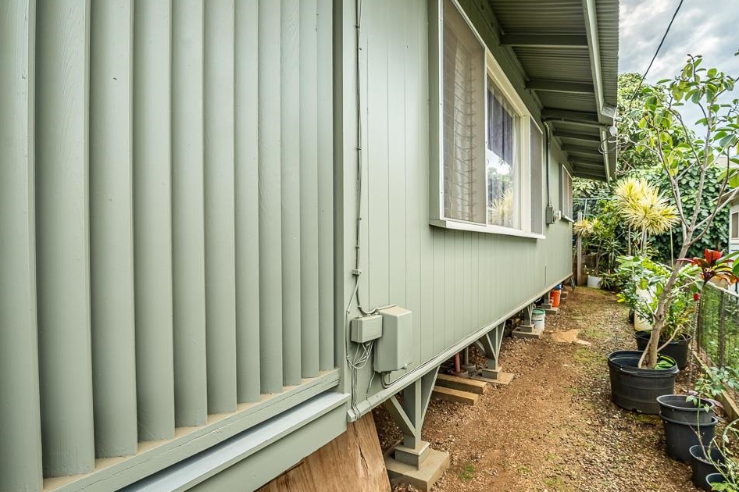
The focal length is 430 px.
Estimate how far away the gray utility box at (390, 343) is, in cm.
197.6
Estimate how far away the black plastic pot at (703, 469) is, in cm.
268.9
